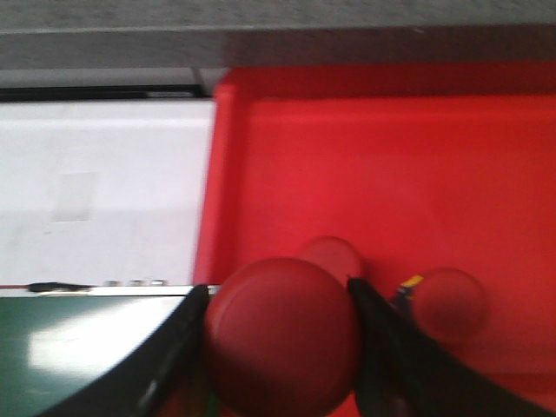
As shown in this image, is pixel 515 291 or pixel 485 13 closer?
pixel 485 13

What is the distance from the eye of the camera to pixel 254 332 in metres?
0.09

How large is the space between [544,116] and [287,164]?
204mm

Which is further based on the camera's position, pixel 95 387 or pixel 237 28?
pixel 237 28

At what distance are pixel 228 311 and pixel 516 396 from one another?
0.05 metres

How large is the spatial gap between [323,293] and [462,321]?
0.15 meters

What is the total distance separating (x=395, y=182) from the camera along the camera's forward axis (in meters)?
0.33

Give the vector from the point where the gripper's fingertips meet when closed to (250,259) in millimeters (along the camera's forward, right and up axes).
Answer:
(194, -21, -12)

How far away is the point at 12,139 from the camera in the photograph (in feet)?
1.20

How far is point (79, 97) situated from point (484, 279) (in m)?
0.36

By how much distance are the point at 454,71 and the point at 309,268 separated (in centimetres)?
27.8

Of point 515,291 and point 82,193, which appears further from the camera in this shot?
point 82,193

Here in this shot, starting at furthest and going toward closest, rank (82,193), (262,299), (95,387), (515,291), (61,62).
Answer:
(82,193) > (61,62) > (515,291) > (262,299) > (95,387)

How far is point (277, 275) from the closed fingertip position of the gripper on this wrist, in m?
0.03

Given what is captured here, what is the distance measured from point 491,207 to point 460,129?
0.219 ft

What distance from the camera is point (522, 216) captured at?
1.022 feet

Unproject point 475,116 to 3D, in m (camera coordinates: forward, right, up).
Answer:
(0.343, 0.159, 0.065)

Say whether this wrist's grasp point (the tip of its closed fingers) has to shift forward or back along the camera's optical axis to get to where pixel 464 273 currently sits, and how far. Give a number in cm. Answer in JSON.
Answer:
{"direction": "forward", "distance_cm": 11.0}

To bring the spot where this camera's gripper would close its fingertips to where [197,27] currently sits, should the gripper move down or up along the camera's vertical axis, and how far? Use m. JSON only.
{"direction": "up", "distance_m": 0.143}

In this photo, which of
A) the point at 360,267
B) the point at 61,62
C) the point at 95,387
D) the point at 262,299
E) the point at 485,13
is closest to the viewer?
the point at 95,387

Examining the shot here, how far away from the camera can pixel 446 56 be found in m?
0.29

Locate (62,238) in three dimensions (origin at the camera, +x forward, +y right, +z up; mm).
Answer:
(331, -163, -31)

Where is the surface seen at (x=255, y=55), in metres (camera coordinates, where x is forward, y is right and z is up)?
(0.298, -0.014, 0.099)

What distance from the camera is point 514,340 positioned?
27.8cm

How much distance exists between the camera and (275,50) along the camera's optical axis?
11.53 inches

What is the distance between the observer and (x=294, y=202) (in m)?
0.33

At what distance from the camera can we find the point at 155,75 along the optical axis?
14.03 inches
